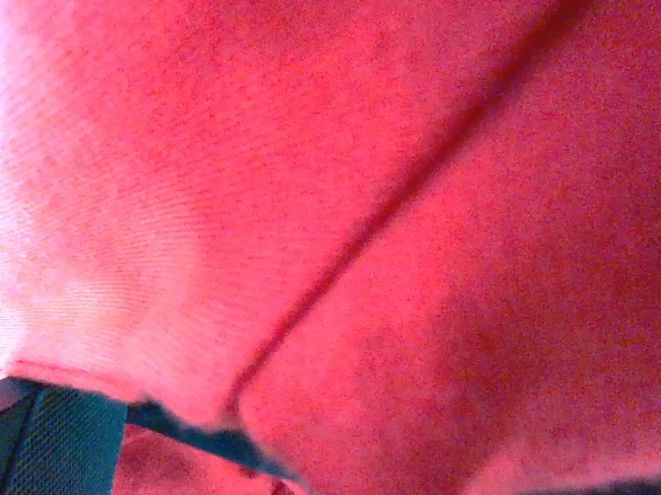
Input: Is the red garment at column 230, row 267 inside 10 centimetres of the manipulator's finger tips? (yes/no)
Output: Yes
